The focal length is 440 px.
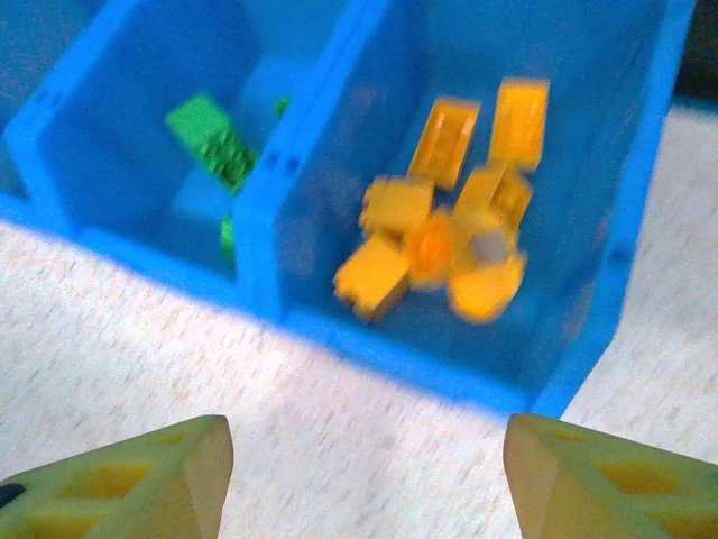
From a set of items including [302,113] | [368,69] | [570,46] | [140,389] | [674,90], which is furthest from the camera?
[674,90]

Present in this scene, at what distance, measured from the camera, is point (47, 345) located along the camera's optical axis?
317 mm

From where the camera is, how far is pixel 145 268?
0.266m

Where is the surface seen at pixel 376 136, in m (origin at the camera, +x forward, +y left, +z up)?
(0.274, -0.010, 0.086)

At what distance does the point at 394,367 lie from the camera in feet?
0.719

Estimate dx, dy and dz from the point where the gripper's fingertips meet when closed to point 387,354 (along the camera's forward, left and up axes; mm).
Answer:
(126, -12, -5)

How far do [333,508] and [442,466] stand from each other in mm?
66

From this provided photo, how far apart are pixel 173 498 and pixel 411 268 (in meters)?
0.200

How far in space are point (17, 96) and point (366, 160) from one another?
30.2 centimetres

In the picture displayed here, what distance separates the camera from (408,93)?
0.306 meters

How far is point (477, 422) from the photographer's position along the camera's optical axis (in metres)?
0.254

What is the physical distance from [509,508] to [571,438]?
19.2 cm

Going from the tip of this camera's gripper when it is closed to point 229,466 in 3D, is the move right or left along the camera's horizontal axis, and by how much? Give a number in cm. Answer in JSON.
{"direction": "left", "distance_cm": 2.9}

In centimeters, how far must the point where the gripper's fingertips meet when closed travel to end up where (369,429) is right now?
17.8

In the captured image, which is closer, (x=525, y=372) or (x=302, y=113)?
(x=302, y=113)

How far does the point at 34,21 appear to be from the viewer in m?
0.347

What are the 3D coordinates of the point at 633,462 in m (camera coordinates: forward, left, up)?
(0.070, -0.044, -0.030)

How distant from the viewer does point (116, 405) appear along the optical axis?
0.292 m

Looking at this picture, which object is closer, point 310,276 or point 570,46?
point 310,276

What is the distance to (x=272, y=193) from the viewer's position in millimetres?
197

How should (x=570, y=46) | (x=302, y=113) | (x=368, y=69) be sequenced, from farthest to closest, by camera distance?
1. (x=570, y=46)
2. (x=368, y=69)
3. (x=302, y=113)

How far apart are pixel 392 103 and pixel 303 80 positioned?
0.394 ft

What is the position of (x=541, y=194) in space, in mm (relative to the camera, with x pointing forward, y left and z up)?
(294, -122, 53)

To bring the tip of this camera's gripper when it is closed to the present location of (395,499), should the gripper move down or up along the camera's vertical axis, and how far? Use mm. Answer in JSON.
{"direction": "down", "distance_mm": 92}

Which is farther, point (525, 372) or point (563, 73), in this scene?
point (563, 73)

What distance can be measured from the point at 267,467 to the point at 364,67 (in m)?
0.233

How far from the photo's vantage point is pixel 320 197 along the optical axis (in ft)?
0.741
